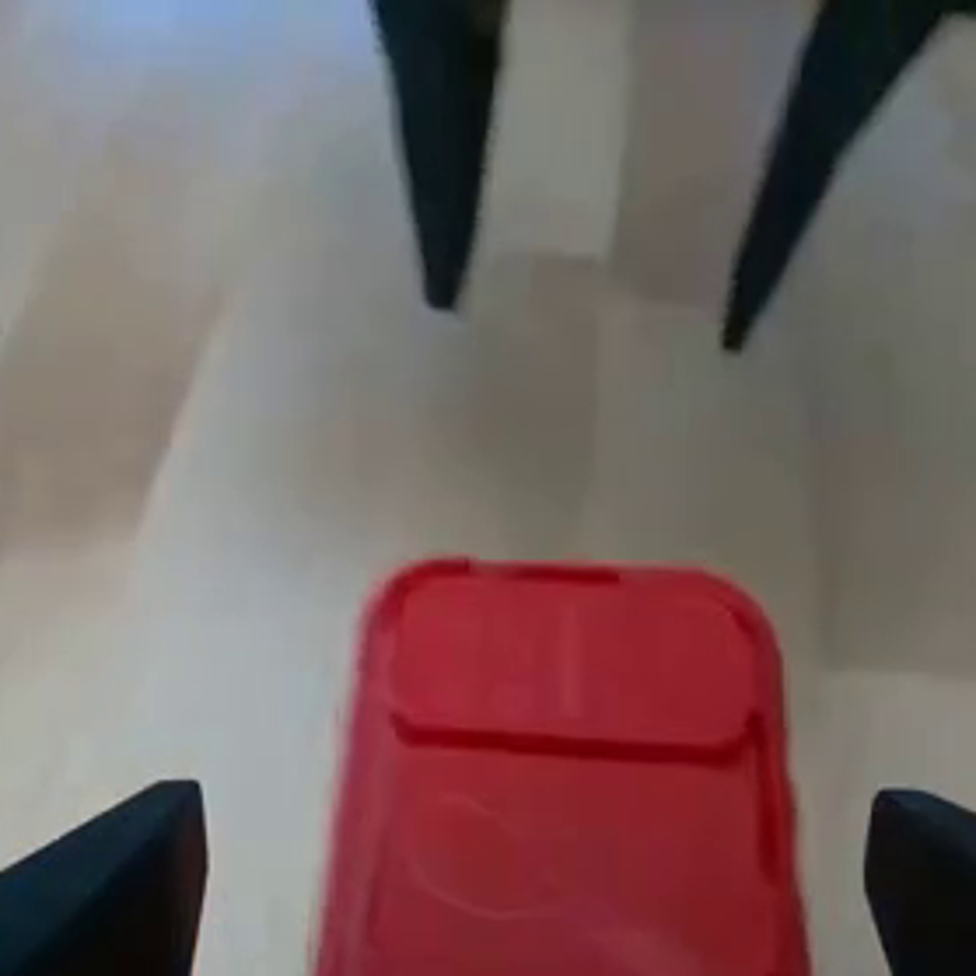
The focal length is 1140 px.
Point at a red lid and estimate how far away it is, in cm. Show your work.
Position in the image: (561, 932)
Opposite edges: (333, 861), (795, 883)
Size in the image = sqrt((795 - 333)**2 + (883 - 861)**2) = 463 px
Actual size ~ 4.5 cm
Distance = focal length * actual size / size in the image = 1140 * 4.5 / 463 = 11.1 cm
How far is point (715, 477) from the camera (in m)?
0.246
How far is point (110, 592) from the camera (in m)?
0.229
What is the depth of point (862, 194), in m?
0.300
